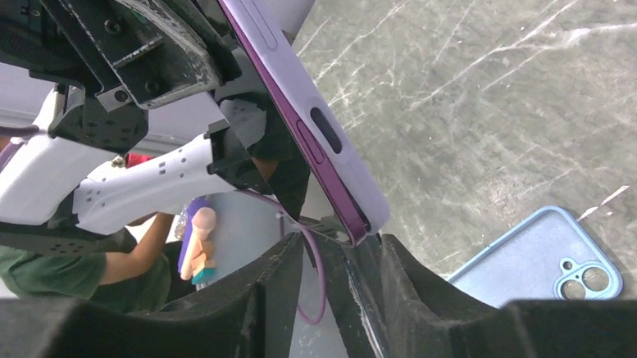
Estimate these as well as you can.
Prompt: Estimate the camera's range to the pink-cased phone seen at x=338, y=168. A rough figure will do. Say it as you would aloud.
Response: five inches

